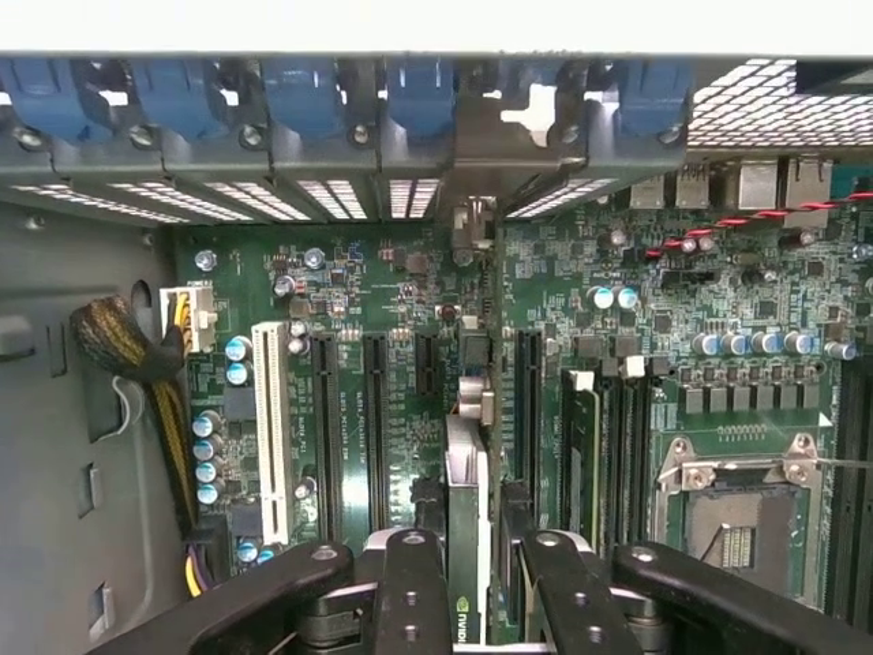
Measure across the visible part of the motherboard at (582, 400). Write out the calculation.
Real size ≈ 27.5 cm
Edge pixels: (190, 392), (838, 406)
Apparent size = sqrt((838 - 190)^2 + (406 - 392)^2) = 648 px
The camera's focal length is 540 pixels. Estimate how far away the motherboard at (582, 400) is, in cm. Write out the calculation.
Distance from the camera = focal length * real size / apparent size = 540 * 27.5 / 648 = 22.9 cm
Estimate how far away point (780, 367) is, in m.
0.227
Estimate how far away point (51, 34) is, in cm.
5.9
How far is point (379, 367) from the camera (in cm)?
20.8
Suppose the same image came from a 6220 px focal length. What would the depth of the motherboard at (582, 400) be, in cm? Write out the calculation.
Distance from the camera = focal length * real size / apparent size = 6220 * 27.5 / 648 = 264.0 cm
